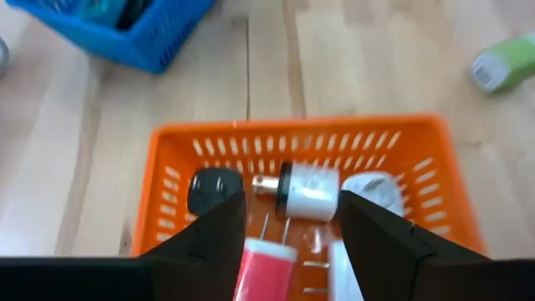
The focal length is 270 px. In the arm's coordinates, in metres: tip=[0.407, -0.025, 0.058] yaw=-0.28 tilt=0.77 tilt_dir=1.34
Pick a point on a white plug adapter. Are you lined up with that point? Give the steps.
White plug adapter: at (308, 188)
Where the gripper would land, going straight down: (291, 225)
Gap right in the picture ≈ 0.009 m
Gap up in the picture ≈ 0.015 m
Picture right, in the arm's axes = (cos(yaw), sin(yaw)) = (cos(-0.28), sin(-0.28)) = (0.961, -0.276)
Picture up, in the arm's axes = (-sin(yaw), cos(yaw)) = (0.276, 0.961)
Move = gap right * picture right + gap up * picture up = 0.009 * (0.961, -0.276) + 0.015 * (0.276, 0.961) = (0.013, 0.012) m
Target = tip + move = (0.407, -0.025) + (0.013, 0.012) = (0.420, -0.013) m
Distance to move = sqrt(0.013^2 + 0.012^2) = 0.018 m
Lined up (within 0.02 m)? 0.018 < 0.02, so yes
